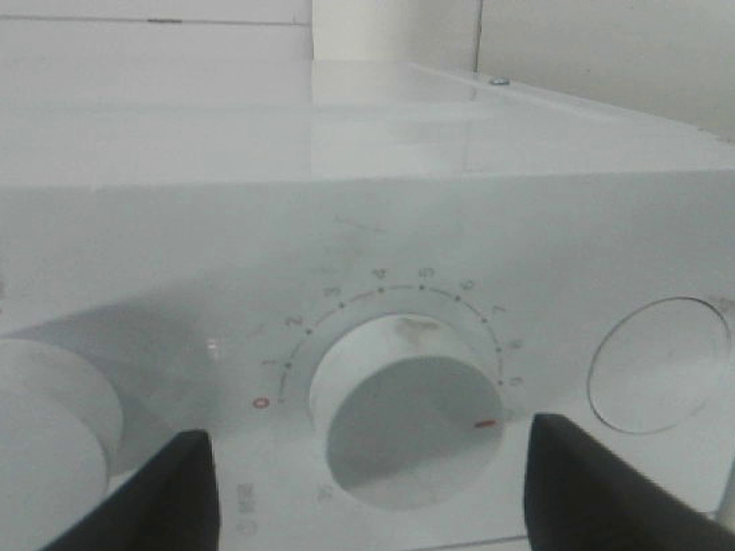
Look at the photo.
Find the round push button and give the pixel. (659, 365)
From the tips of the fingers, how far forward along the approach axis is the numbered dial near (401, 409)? 0.7 cm
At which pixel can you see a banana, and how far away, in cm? This image doesn't seem to have a banana in it.
